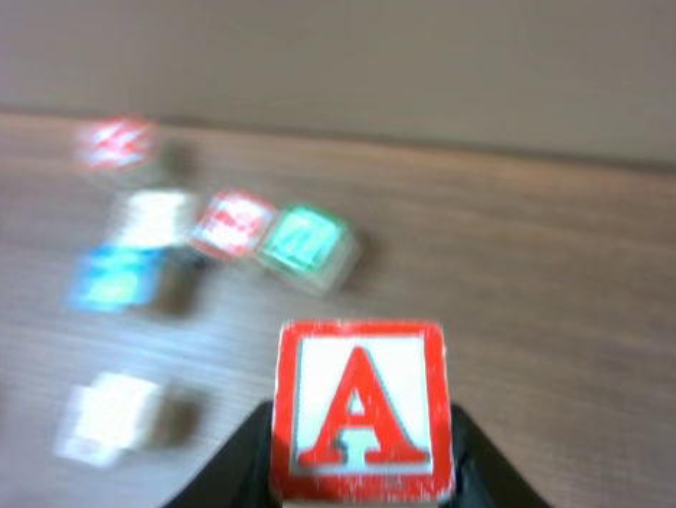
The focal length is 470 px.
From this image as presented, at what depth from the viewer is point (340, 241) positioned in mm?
231

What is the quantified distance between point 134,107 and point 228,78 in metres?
0.09

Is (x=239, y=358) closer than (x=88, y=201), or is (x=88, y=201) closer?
(x=239, y=358)

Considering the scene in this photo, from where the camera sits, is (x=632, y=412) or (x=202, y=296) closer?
(x=632, y=412)

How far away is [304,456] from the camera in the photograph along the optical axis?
77 mm

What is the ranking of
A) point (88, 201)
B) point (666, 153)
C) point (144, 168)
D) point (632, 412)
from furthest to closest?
point (88, 201) > point (144, 168) > point (666, 153) > point (632, 412)

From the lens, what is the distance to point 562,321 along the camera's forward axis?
0.714 ft

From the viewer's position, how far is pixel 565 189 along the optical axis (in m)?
0.24

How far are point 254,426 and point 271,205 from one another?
200 mm

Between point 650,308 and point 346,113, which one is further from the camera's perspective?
point 346,113

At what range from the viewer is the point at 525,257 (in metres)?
0.23

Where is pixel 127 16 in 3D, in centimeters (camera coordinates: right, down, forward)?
(-10.1, -11.5, 22.9)

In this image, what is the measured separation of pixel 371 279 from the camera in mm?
245

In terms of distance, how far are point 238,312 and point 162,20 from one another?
149 mm

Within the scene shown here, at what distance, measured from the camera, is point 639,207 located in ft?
0.74

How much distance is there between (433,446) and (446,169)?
201 millimetres

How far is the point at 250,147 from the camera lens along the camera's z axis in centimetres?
28.7

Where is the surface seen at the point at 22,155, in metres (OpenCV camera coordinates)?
(-0.213, -0.067, 0.326)

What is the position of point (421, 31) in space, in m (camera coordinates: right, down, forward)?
(0.035, -0.094, 0.194)

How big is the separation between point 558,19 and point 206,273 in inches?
8.22

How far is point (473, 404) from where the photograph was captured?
0.21m

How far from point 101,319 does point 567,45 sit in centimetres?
27.1

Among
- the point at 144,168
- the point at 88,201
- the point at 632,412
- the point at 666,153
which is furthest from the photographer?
the point at 88,201
